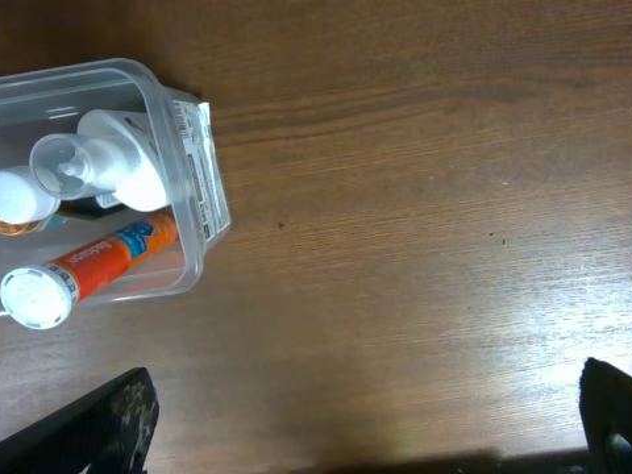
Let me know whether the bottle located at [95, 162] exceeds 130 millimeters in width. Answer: no
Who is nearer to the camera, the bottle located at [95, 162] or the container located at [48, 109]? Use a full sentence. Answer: When the bottle located at [95, 162] and the container located at [48, 109] are compared by distance to the camera, the closer is the bottle.
